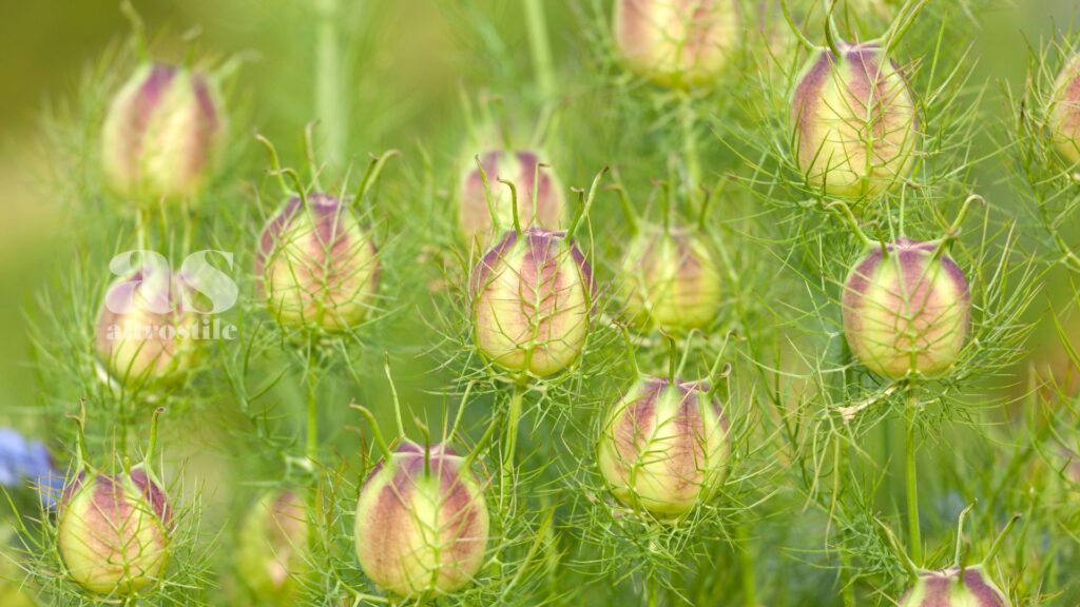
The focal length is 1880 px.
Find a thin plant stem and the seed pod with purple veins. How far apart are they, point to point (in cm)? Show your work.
Thin plant stem: at (912, 473), depth ≈ 34.2 cm
Seed pod with purple veins: at (421, 522), depth ≈ 32.7 cm
Difference across the image ≈ 8.9 cm
Depth difference = 34.2 − 32.7 = 1.5 cm
Total distance = √(difference across the image² + depth difference²) = √(8.9² + 1.5²) = 9.0 cm
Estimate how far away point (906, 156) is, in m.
0.349
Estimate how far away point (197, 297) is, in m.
0.404
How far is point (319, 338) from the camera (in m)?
0.390
